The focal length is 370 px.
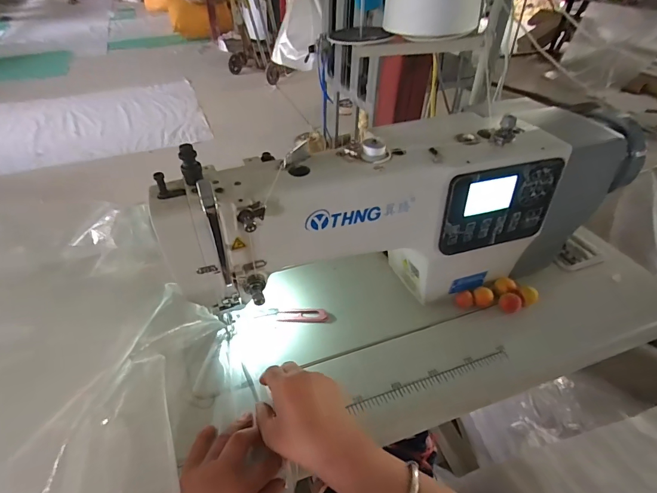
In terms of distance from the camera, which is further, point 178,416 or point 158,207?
point 178,416

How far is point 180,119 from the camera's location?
253.5 cm

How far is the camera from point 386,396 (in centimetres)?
43.6

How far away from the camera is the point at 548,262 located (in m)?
0.608

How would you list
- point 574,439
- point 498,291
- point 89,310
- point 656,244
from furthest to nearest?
point 656,244
point 574,439
point 498,291
point 89,310

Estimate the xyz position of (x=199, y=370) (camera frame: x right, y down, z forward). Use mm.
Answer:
(-164, 157, 457)

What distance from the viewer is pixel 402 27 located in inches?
26.48

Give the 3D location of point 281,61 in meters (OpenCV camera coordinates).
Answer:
(-0.310, -1.169, 2.423)

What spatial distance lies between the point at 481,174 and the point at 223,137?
7.357 ft

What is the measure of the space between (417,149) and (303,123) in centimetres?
220.4

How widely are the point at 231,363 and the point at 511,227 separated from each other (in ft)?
1.273

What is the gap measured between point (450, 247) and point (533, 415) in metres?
0.657

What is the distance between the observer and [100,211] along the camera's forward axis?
1.833 feet

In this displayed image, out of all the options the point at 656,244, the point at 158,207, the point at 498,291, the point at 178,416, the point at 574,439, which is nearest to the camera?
the point at 158,207

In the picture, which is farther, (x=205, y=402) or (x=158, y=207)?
(x=205, y=402)

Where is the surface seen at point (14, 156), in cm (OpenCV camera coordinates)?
(-188.9, -53.4, 217.3)

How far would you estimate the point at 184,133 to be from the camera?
235.8cm

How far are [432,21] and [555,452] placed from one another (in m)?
0.783

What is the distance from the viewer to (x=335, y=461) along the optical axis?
328 mm

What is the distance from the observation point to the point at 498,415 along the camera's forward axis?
952 mm

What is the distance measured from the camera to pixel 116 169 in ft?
5.772

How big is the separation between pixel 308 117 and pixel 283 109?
28.4 centimetres

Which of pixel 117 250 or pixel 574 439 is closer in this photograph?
pixel 117 250
